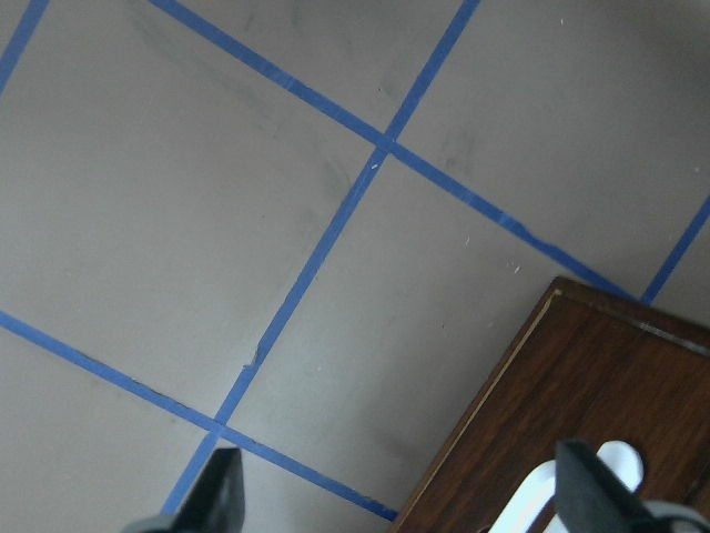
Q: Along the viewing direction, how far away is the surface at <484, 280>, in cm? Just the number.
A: 39
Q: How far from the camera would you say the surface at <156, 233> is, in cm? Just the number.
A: 36
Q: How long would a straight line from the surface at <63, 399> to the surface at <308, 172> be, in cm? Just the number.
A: 24
